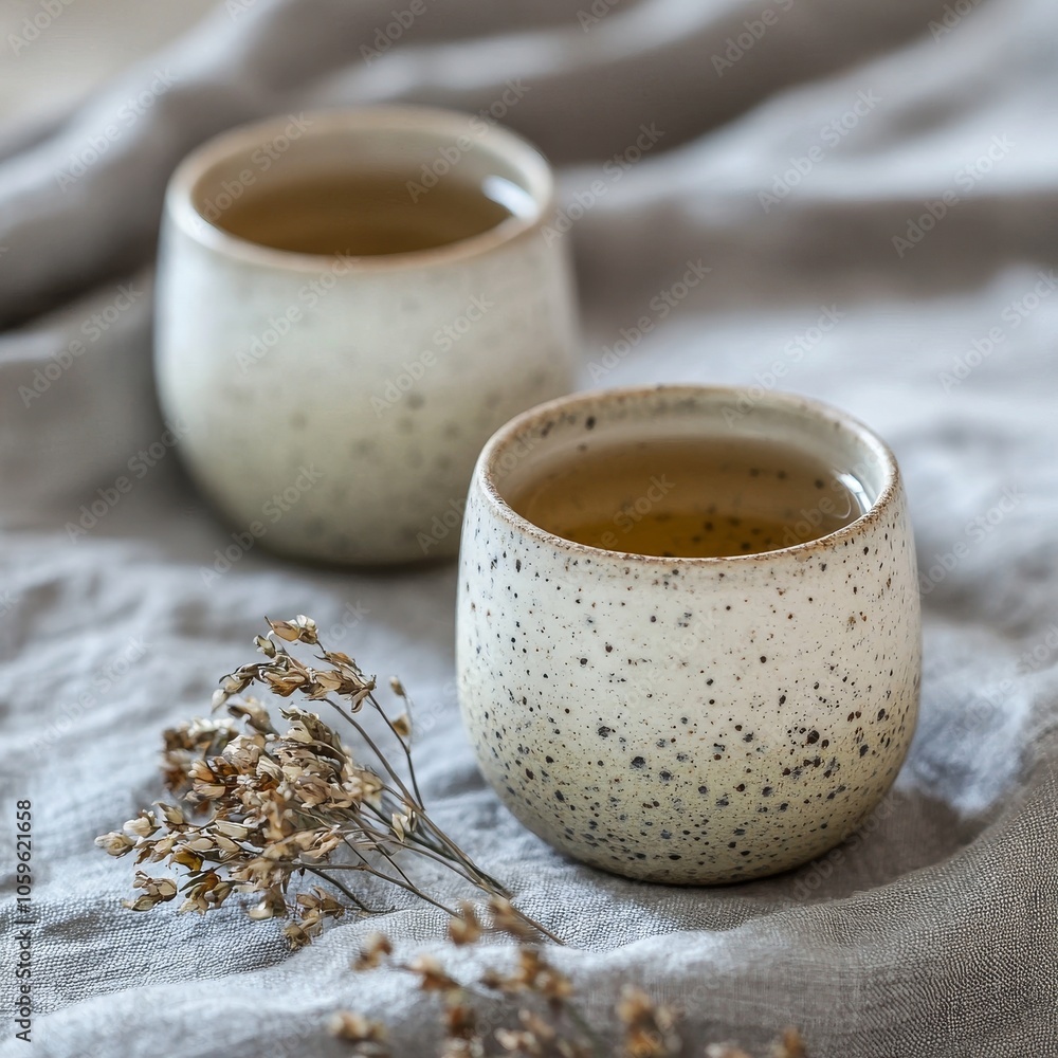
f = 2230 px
Can u tell how long the amber tea liquid at column 692, row 497 is
(in m)
Answer:
0.068
Find the true width of the white ceramic cup at column 690, row 653. (in m)
Answer:
0.086
How much does the cup rim at column 683, row 389 measure along its longest side, in m?
Answer:
0.076
For a two-finger grasp, how wide is the dried flower sprig at column 295, row 803, in m?
Answer:
0.048
